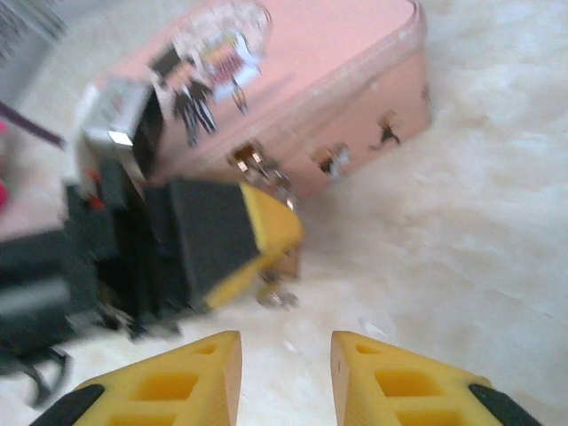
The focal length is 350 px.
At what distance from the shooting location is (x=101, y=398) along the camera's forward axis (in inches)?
2.38

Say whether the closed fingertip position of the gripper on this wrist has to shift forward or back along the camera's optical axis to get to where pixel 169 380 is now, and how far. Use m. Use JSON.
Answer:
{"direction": "back", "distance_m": 0.022}

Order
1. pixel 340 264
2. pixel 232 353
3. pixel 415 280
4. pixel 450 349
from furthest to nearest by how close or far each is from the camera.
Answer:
pixel 340 264
pixel 415 280
pixel 450 349
pixel 232 353

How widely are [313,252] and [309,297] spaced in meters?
0.032

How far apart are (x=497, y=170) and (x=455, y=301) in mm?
86

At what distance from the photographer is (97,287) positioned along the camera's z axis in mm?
118

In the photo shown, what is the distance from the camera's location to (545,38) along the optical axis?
0.238 meters

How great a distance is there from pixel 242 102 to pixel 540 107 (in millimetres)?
188

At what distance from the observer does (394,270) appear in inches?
8.43

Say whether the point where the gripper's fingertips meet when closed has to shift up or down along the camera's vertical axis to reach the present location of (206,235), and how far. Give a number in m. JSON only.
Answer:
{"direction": "up", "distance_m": 0.027}

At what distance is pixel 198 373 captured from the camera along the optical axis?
70mm

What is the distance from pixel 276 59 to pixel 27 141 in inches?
19.79

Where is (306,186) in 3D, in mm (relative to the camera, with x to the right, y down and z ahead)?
(16, -21, 250)

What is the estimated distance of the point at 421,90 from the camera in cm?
21.6

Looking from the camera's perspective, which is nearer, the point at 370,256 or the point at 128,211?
the point at 128,211

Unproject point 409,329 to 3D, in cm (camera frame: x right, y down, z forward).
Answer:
(7.1, 6.4, 19.6)

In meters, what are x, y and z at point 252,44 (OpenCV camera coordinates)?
(-0.021, -0.114, 0.230)

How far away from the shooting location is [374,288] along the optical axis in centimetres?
21.5

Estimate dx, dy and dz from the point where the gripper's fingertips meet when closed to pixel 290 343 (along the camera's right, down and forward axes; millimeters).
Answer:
(3, 45, 128)

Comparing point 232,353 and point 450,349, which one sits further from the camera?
point 450,349

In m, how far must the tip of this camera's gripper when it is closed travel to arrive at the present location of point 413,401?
0.040

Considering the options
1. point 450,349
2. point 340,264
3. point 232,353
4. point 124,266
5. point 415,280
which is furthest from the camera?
point 340,264

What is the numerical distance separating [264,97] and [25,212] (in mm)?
400

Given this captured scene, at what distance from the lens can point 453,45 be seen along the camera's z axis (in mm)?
268

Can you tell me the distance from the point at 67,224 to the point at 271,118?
0.368 ft

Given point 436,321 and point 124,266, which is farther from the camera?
point 436,321

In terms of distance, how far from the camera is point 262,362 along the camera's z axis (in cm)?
22.4
